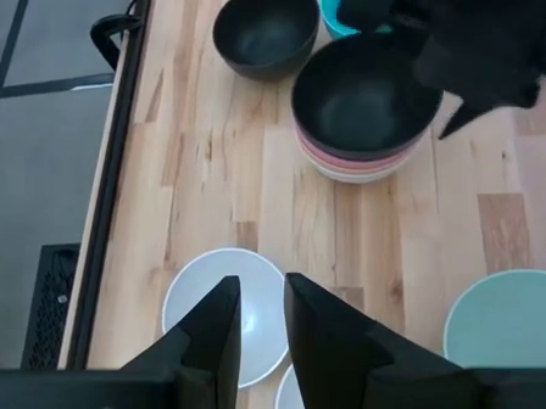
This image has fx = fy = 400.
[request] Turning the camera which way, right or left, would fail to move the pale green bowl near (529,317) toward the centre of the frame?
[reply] left
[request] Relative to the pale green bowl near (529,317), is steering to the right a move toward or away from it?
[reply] toward
